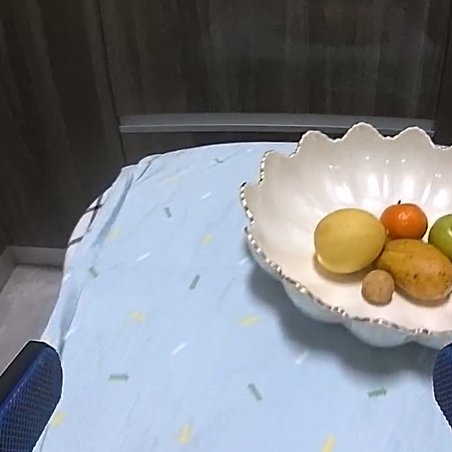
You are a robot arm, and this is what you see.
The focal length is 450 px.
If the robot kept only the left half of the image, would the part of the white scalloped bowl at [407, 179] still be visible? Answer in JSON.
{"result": "no"}

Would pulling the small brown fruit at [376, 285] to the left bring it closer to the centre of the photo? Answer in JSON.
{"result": "yes"}

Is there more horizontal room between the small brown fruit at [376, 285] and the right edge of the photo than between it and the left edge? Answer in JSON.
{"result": "no"}

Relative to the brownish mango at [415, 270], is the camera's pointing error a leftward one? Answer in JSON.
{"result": "yes"}

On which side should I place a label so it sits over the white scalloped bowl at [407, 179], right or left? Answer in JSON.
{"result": "right"}

